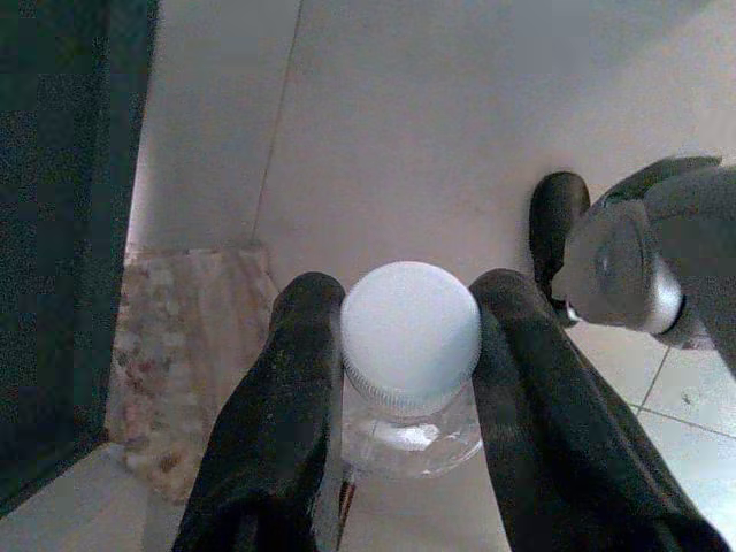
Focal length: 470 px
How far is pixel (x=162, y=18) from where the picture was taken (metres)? approximately 0.598 m
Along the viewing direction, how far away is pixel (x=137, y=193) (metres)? approximately 0.653 m
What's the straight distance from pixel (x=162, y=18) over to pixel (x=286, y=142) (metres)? approximately 0.227 m
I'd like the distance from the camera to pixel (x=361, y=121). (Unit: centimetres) approximately 58.7 cm
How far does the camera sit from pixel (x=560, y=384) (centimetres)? approximately 6.4 cm
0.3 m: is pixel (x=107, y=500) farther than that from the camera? yes
